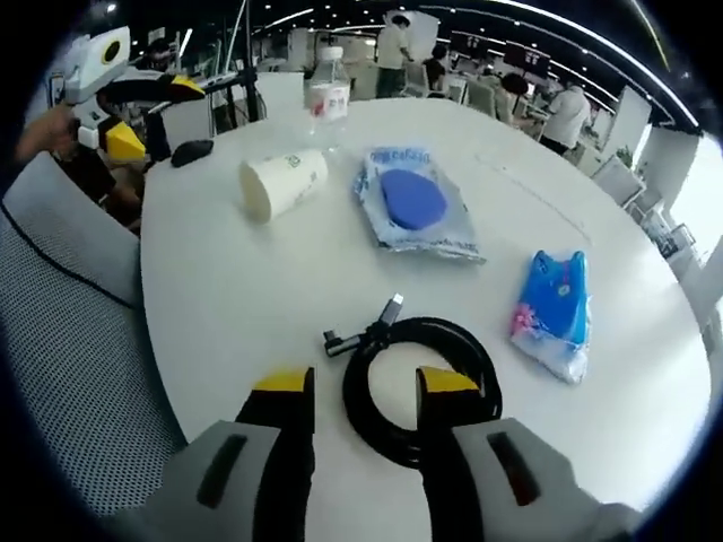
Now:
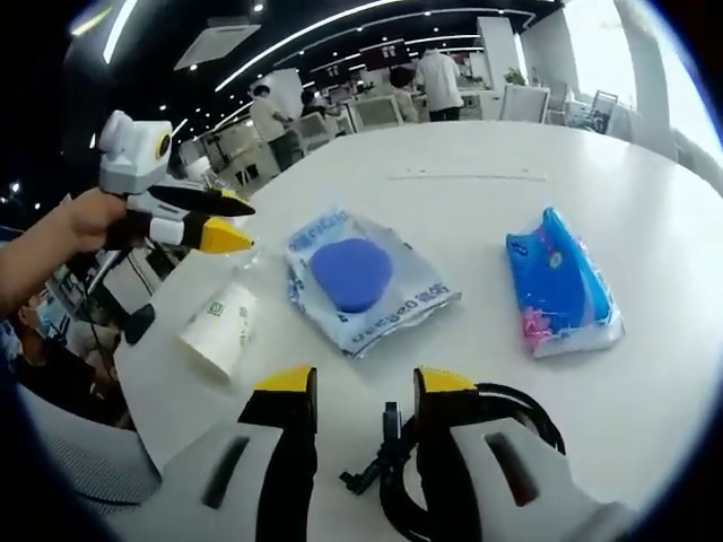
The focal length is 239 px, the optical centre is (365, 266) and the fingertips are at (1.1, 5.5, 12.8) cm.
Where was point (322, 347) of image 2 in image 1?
[361, 234]
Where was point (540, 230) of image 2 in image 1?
[565, 263]
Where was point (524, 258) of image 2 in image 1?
[542, 274]
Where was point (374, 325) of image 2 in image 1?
[414, 239]
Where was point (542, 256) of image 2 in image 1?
[556, 282]
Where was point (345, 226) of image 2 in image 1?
[423, 167]
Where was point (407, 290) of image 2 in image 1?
[449, 233]
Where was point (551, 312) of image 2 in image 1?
[540, 319]
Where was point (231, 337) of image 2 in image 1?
[292, 189]
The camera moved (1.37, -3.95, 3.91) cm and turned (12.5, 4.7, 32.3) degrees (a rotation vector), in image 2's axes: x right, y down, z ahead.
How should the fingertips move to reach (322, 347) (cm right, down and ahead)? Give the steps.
Match in image 1: (361, 234)
Lens distortion: too large to triangulate
Estimated depth ~ 19.5 cm
Right of the camera ~ -3.7 cm
Down from the camera ~ 6.9 cm
From the fingertips = (right, down, depth) - fingertips = (-3.7, 6.9, 19.5) - (1.1, 5.5, 12.8) = (-4.8, 1.4, 6.7) cm
Between the fingers? no
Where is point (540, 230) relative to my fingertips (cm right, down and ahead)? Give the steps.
Match in image 1: (565, 263)
Lens distortion: too large to triangulate
Estimated depth ~ 18.7 cm
Right of the camera ~ 17.2 cm
Down from the camera ~ -3.5 cm
From the fingertips = (right, down, depth) - fingertips = (17.2, -3.5, 18.7) - (1.1, 5.5, 12.8) = (16.1, -9.0, 5.9) cm
Between the fingers? no
